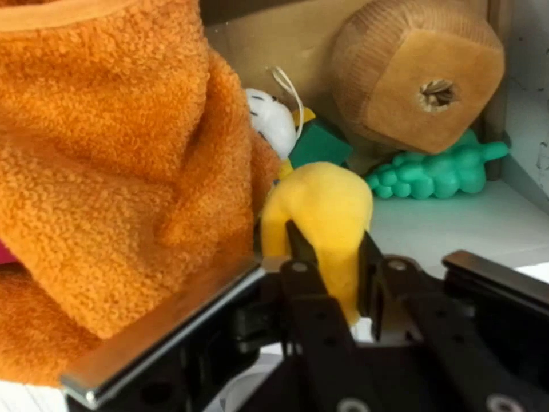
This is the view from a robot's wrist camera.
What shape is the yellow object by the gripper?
Curved, like a hook

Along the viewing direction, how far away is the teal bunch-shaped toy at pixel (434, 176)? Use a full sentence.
Relative to the camera, the teal bunch-shaped toy at pixel (434, 176) sits at a depth of 23.8 cm.

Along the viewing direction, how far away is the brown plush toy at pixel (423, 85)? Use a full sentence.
The z-distance from the camera to the brown plush toy at pixel (423, 85) is 20.3 cm.

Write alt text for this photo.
A black gripper reaches toward a curved yellow soft object in a box with an orange towel and assorted toys.

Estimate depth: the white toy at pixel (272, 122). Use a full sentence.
From the viewpoint of this photo, the white toy at pixel (272, 122) is 23.1 cm away.

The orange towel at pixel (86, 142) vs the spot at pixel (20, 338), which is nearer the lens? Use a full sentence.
Comparing the orange towel at pixel (86, 142) with the spot at pixel (20, 338), the nearer to the camera is the orange towel at pixel (86, 142).

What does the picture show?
It shows a gripper at a soft yellow object, surrounded by a fuzzy orange cloth, a brown plush item, a bumpy teal toy and a partly hidden white item.

